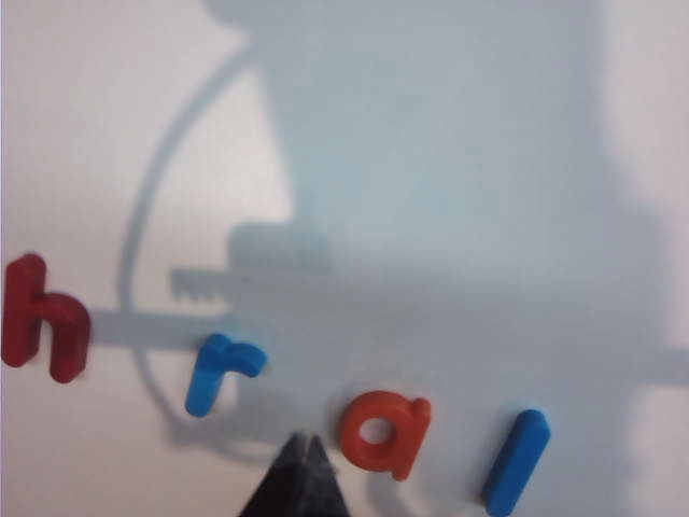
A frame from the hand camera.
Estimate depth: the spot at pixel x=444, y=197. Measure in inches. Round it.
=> Its depth is about 4 in.
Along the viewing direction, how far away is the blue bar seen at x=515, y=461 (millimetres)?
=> Roughly 124 mm from the viewpoint.
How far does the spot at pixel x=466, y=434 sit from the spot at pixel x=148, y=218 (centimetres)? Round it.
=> About 10 cm apart.
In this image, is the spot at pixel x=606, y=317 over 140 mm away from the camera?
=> No.
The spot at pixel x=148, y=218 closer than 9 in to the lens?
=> Yes.
